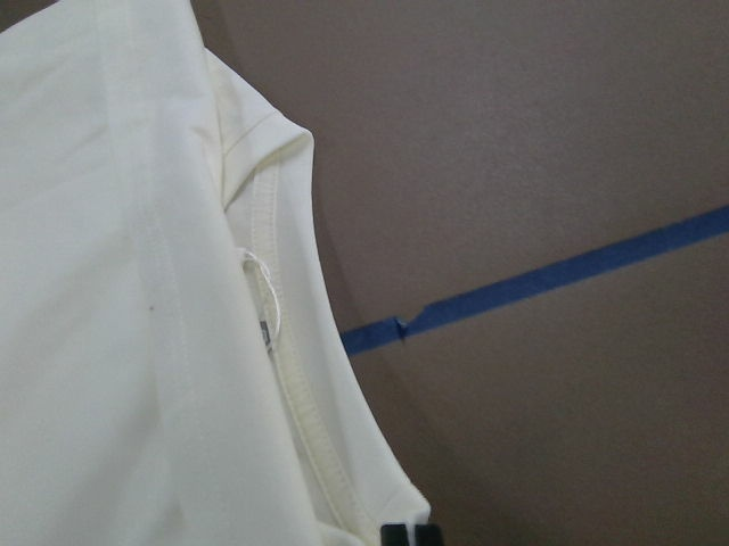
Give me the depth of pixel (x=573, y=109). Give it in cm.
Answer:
22.8 cm.
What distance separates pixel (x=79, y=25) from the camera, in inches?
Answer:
11.6 in.
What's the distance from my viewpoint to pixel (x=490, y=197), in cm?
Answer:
22.0 cm.
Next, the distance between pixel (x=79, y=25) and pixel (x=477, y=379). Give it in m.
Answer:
0.288 m.
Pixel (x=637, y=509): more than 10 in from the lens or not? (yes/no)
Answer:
No.
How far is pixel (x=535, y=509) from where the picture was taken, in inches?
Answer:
6.9 in.
